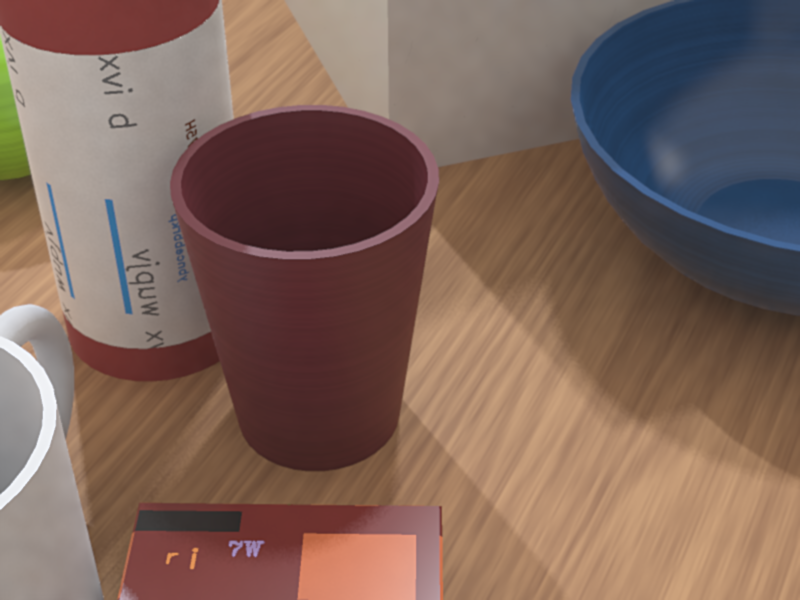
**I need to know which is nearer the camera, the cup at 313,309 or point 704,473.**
The cup at 313,309.

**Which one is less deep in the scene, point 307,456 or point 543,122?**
Point 307,456 is closest.

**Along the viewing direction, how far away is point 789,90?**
Somewhere near 20.7 inches.

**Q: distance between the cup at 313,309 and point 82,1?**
Around 4.0 inches.

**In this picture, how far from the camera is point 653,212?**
16.4 inches or so.

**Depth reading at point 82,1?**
Close to 13.6 inches.

